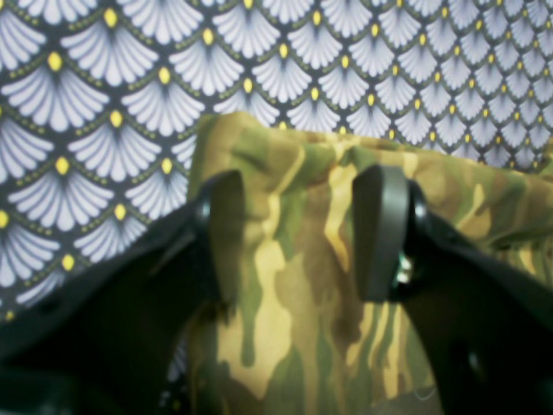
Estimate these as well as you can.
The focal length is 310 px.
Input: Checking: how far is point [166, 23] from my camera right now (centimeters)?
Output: 14.1 cm
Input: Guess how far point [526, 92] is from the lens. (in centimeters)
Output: 23.5 cm
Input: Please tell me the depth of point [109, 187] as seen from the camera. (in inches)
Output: 5.5 in
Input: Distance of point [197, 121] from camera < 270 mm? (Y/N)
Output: Y
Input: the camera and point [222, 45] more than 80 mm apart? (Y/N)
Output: Y
